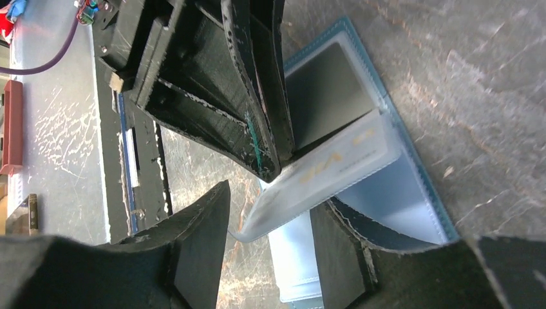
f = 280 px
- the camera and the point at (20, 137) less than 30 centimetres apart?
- No
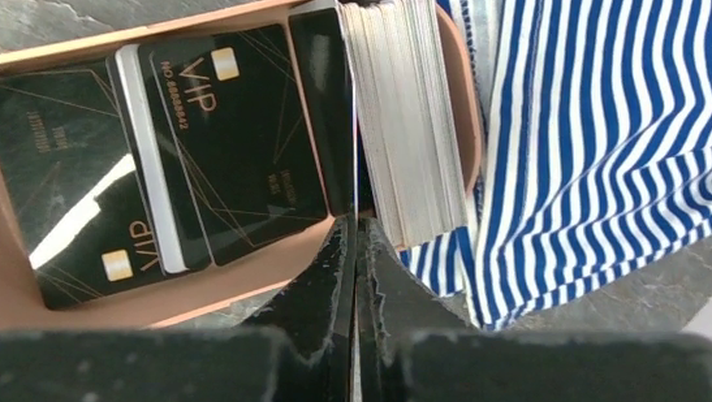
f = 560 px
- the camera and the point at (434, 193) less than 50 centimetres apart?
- Yes
